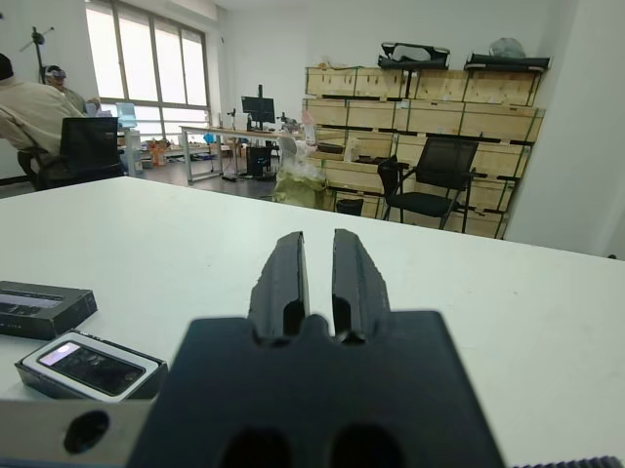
Has point (555,174) got more than 3 feet of space between it and the camera? True or false?
true
How do point (546,142) and point (383,82) compare, which is closer to the camera?
point (546,142)
Please compare point (444,15) and point (221,251) and say which is nearer to the camera.
point (221,251)
Checking: how far is point (329,121) from my camera right now, in feet?
10 feet
Distance from camera to point (118,235): does it exceed 0.9 feet? True or false?
true
